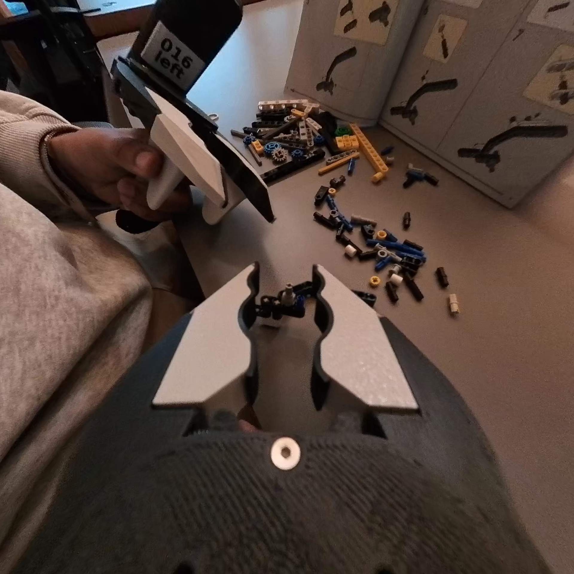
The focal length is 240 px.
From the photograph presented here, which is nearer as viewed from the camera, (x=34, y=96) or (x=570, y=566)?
(x=570, y=566)

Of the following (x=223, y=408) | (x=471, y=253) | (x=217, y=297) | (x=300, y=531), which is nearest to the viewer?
(x=300, y=531)

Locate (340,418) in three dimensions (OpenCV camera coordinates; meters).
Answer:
(0.013, 0.033, 0.059)

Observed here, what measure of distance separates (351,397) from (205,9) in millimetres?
263

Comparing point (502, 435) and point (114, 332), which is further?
point (114, 332)

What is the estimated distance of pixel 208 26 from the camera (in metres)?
0.180

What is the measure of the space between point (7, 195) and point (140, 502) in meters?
0.216

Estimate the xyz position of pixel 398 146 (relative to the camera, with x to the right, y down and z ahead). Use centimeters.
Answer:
(13.2, -16.6, 28.4)

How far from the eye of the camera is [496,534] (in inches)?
1.58

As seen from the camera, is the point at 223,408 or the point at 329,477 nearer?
the point at 329,477

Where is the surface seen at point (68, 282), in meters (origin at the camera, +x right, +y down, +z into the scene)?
(-0.125, -0.003, 0.138)

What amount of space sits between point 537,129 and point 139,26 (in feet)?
2.670

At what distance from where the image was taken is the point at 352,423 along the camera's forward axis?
0.058m

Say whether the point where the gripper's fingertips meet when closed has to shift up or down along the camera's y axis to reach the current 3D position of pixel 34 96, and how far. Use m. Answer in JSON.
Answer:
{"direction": "up", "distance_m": 0.588}

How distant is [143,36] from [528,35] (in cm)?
29.0

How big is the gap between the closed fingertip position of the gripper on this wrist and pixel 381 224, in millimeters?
123

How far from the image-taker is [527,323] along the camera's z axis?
0.171m

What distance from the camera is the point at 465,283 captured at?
0.190 m

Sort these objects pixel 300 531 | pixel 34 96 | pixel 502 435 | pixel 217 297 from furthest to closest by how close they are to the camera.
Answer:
pixel 34 96
pixel 502 435
pixel 217 297
pixel 300 531

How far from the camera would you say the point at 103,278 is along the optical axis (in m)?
0.177

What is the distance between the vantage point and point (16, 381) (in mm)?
109

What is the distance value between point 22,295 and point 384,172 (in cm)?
29.6

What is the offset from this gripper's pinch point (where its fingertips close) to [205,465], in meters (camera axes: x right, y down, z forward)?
(-0.016, 0.050, -0.105)

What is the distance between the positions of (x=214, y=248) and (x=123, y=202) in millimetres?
84

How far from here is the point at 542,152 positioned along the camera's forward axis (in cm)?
19.4

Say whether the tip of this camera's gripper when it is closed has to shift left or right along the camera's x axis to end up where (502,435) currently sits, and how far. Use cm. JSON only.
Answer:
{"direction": "right", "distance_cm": 12.5}

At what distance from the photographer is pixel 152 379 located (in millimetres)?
69
